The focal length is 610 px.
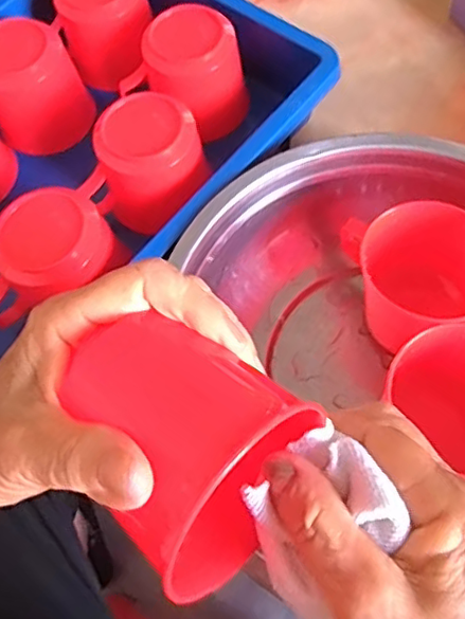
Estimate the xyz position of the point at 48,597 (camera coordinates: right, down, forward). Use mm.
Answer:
(-140, 217, 502)

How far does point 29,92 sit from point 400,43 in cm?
30.0

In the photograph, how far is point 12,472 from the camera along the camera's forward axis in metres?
0.207

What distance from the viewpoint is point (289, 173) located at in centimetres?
36.9

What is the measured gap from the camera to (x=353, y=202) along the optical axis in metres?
0.397

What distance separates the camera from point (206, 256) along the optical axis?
0.367 m

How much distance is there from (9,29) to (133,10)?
88 millimetres

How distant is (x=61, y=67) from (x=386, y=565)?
14.19 inches

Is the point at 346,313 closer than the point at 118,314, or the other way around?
the point at 118,314

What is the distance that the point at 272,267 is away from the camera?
0.400 metres

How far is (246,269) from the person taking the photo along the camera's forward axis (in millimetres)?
392

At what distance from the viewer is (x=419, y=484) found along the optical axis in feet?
0.692

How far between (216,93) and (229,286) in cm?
13.9

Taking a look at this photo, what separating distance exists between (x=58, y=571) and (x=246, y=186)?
13.48 inches

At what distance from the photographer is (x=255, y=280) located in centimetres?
39.6

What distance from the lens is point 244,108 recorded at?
1.476 ft

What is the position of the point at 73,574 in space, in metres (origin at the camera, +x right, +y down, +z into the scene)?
(-0.123, 0.203, 0.509)

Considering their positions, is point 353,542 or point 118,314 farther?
point 118,314

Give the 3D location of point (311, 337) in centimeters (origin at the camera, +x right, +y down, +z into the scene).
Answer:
(5.2, 1.6, 39.9)

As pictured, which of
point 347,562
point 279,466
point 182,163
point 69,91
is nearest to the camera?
point 347,562

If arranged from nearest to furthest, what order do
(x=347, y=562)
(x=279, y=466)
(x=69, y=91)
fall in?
(x=347, y=562)
(x=279, y=466)
(x=69, y=91)

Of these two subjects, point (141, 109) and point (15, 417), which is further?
point (141, 109)
